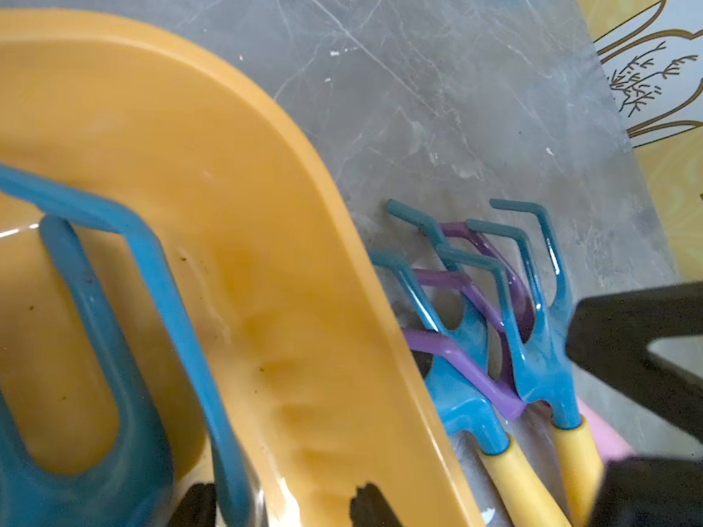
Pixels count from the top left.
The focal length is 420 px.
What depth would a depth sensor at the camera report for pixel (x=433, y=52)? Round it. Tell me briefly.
The camera sees pixel (x=433, y=52) at a depth of 28cm.
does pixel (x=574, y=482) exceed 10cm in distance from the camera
yes
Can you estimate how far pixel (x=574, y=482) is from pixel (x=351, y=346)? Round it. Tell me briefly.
As the crow flies, pixel (x=351, y=346) to pixel (x=574, y=482) is 19cm.
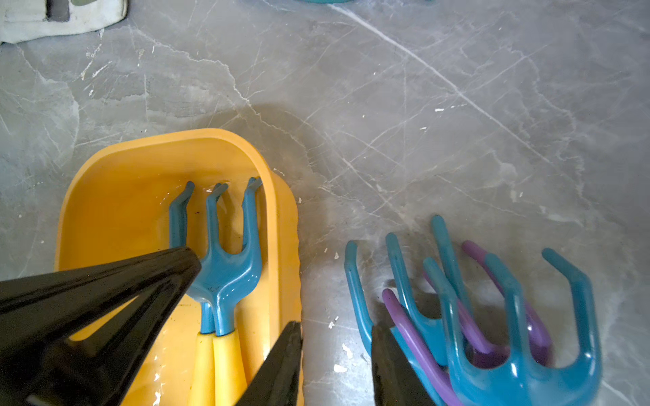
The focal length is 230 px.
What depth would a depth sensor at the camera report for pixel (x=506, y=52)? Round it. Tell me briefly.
The camera sees pixel (x=506, y=52) at a depth of 17cm.
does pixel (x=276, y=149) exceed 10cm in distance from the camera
yes
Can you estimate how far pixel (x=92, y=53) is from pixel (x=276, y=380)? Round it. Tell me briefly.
As the crow flies, pixel (x=276, y=380) to pixel (x=92, y=53) is 40cm.
